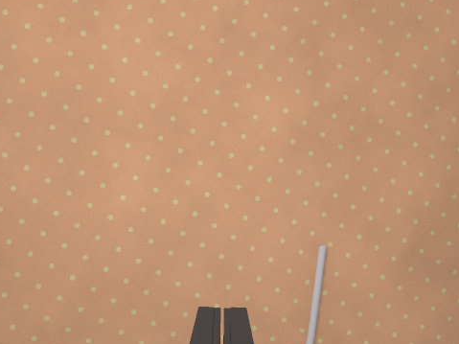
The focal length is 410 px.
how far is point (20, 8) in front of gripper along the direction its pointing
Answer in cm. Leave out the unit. 12
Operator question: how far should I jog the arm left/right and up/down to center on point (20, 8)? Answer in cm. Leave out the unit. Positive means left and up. +12, +13
